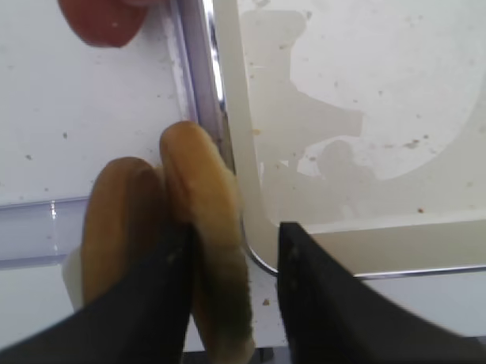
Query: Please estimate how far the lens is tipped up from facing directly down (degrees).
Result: 21 deg
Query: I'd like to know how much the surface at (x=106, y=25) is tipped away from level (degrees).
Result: 71 deg
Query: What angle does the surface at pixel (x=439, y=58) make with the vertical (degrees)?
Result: 90 deg
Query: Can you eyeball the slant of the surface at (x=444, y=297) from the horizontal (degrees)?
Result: 0 deg
